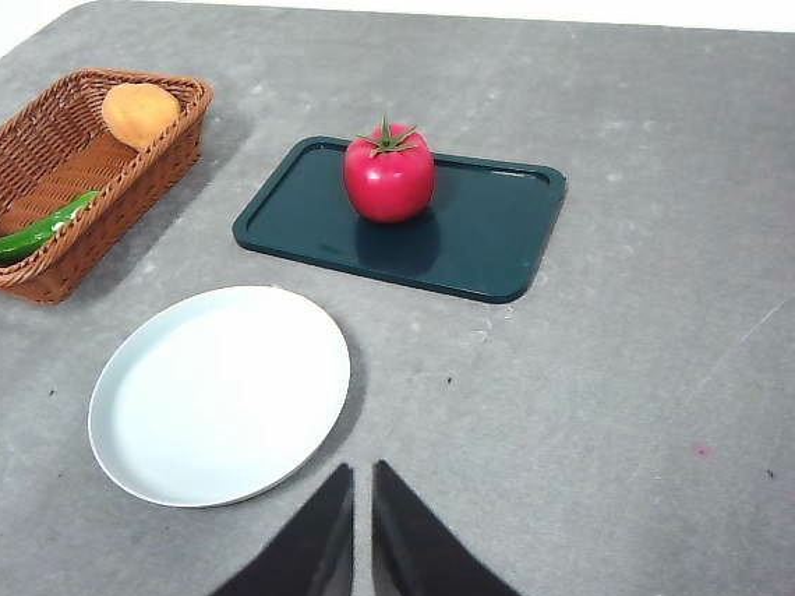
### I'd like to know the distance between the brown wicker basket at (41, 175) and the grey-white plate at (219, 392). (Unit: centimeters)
36.5 centimetres

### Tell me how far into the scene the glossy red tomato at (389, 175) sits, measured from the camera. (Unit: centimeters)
49.8 centimetres

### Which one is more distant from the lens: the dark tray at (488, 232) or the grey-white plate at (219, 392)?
the dark tray

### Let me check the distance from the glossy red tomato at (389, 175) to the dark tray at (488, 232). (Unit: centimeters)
9.6 centimetres

